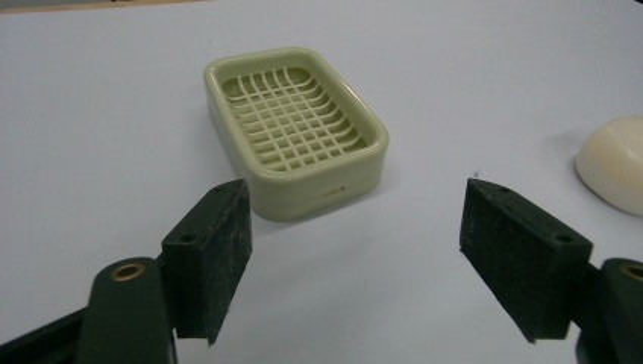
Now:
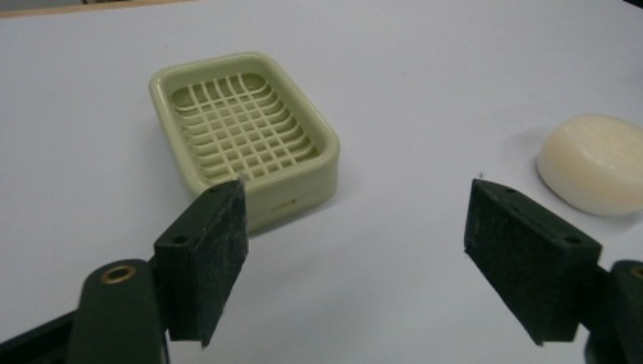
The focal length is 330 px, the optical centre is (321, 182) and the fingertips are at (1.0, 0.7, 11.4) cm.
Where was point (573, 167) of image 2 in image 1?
[616, 167]
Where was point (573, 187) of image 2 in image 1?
[615, 186]
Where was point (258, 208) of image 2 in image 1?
[309, 194]
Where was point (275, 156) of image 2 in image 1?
[323, 146]
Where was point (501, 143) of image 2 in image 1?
[538, 144]
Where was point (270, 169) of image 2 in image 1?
[320, 157]
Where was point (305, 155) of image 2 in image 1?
[353, 145]
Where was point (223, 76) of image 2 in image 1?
[270, 69]
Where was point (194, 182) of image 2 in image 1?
[253, 166]
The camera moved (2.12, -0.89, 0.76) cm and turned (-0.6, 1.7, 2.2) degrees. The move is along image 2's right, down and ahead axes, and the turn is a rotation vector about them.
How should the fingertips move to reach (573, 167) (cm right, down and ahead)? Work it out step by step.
In image 1: (616, 167)
Lens distortion: small
Without the rotation = (616, 167) rotated by (0.6, -1.7, -2.2) degrees = (598, 153)
Disparity in x = 598 − 573 = 25 px
Pixels from centre = 598 − 321 = 277 px
Depth = (focal length × move right − pixels from centre × move ahead) ÷ disparity = (330 × 2.12 − 277 × 0.76) ÷ 25 = (699.6 − 210.52) ÷ 25 = 489.08 ÷ 25 = 19.6 cm
Right of the camera = (x − centre x) × depth ÷ focal length = (573 − 321) × 19.6 ÷ 330 = 15.0 cm
Down from the camera = (y − centre y) × depth ÷ focal length = (167 − 182) × 19.6 ÷ 330 = -0.9 cm
Offset = (right, down, depth) − fingertips = (15.0, -0.9, 19.6) − (1.0, 0.7, 11.4) = (14.0, -1.6, 8.2) cm
Between the fingers? no
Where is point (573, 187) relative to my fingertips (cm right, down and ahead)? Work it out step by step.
In image 1: (615, 186)
Lens distortion: small
Without the rotation = (615, 186) rotated by (0.6, -1.7, -2.2) degrees = (598, 172)
Disparity in x = 598 − 573 = 25 px
Pixels from centre = 598 − 321 = 277 px
Depth = (focal length × move right − pixels from centre × move ahead) ÷ disparity = (330 × 2.12 − 277 × 0.76) ÷ 25 = (699.6 − 210.52) ÷ 25 = 489.08 ÷ 25 = 19.6 cm
Right of the camera = (x − centre x) × depth ÷ focal length = (573 − 321) × 19.6 ÷ 330 = 15.0 cm
Down from the camera = (y − centre y) × depth ÷ focal length = (187 − 182) × 19.6 ÷ 330 = 0.3 cm
Offset = (right, down, depth) − fingertips = (15.0, 0.3, 19.6) − (1.0, 0.7, 11.4) = (14.0, -0.4, 8.2) cm
Between the fingers? no
